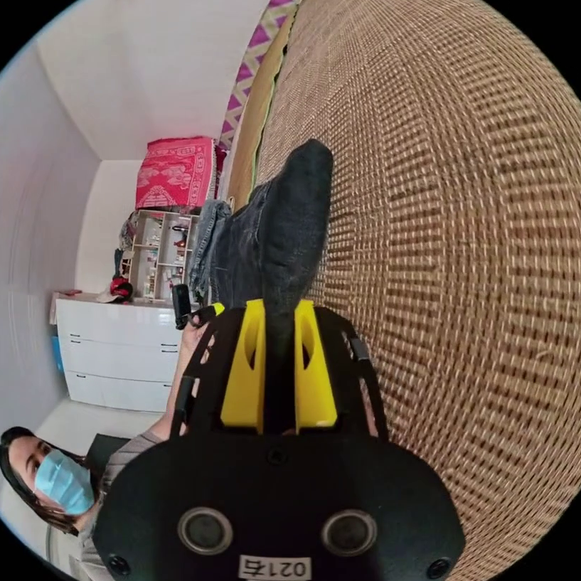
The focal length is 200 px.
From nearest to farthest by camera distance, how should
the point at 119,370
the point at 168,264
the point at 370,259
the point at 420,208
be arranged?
the point at 420,208
the point at 370,259
the point at 119,370
the point at 168,264

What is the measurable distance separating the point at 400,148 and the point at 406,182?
0.035 m

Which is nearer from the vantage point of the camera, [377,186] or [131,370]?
[377,186]

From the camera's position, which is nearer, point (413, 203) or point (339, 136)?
point (413, 203)

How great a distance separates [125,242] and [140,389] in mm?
2944

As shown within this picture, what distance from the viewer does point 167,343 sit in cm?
313.6

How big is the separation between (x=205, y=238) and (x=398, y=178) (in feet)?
3.379

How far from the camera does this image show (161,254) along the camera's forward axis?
11.936ft

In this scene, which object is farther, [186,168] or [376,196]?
[186,168]

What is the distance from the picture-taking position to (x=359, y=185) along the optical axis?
0.616ft

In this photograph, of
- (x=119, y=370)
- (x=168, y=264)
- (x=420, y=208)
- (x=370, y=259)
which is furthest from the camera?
(x=168, y=264)

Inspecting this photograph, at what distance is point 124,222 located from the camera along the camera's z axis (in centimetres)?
313.3

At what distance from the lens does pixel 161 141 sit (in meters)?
2.748

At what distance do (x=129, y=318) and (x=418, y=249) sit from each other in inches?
157.12

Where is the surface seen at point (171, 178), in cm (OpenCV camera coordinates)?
(-217.1, -209.0, 300.6)

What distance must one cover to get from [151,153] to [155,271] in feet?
7.910

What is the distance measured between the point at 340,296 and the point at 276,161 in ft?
1.360

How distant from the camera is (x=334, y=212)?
0.228 meters

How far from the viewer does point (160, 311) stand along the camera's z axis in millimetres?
3066

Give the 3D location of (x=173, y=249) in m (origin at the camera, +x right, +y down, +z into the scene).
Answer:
(-2.423, -0.888, 3.743)

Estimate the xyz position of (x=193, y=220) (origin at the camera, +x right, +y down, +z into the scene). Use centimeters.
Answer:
(-199.9, -146.3, 374.8)

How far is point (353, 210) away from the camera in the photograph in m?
0.198

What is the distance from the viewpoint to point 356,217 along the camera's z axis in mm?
193
